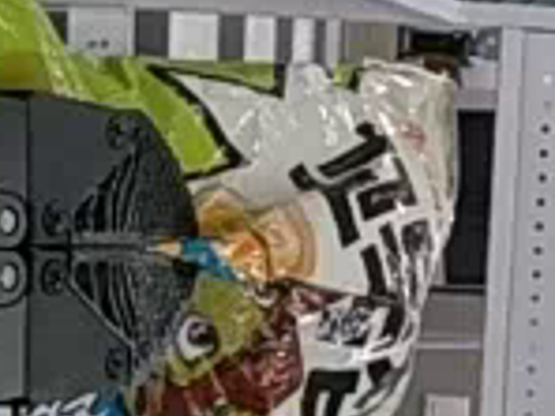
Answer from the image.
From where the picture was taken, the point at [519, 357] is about 526 mm away.
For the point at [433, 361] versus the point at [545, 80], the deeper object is the point at [433, 361].
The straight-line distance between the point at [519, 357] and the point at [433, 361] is 1706 mm.
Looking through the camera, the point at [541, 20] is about 531 mm away.
